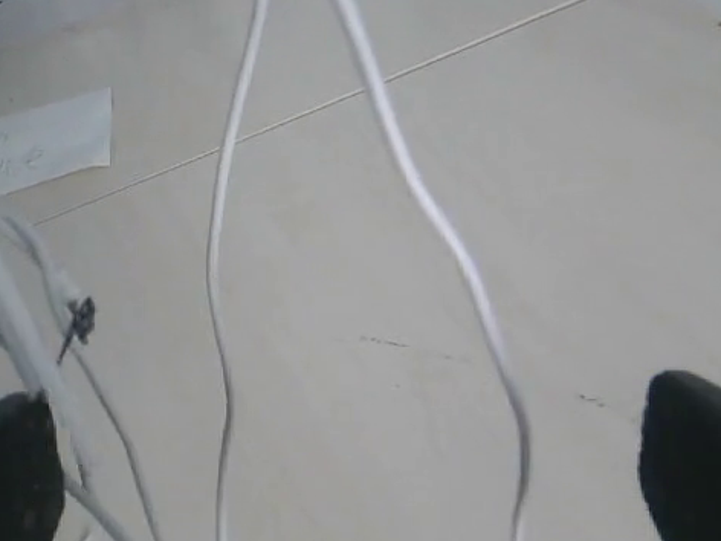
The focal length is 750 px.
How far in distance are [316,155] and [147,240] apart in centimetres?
15.2

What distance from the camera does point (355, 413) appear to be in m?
0.433

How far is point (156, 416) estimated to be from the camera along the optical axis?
451 mm

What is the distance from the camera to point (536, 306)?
470 mm

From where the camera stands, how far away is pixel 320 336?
18.74 inches

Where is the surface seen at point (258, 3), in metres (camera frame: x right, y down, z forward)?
(-0.109, -0.286, 0.792)

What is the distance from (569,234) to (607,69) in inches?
8.18

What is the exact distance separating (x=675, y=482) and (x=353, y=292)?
38.7cm

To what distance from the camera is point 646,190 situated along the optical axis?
0.530 metres

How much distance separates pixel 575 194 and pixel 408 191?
11.9cm

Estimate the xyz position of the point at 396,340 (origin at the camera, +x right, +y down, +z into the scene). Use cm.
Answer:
(2.2, 4.2, 46.6)

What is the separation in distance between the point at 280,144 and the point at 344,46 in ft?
0.537

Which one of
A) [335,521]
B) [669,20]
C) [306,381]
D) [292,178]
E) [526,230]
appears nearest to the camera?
[335,521]

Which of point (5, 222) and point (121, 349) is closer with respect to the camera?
point (121, 349)

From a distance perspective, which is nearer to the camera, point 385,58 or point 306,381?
point 306,381

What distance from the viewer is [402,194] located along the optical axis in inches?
22.14

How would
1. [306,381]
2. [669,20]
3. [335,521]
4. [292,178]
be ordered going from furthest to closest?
[669,20], [292,178], [306,381], [335,521]

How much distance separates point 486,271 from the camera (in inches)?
19.55

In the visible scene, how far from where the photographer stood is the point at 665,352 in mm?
434

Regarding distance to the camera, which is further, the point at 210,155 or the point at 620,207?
the point at 210,155

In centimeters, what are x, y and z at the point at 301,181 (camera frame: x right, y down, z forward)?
(-4.7, -7.1, 59.1)

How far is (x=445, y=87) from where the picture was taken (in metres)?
0.657

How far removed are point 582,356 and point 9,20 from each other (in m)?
0.723
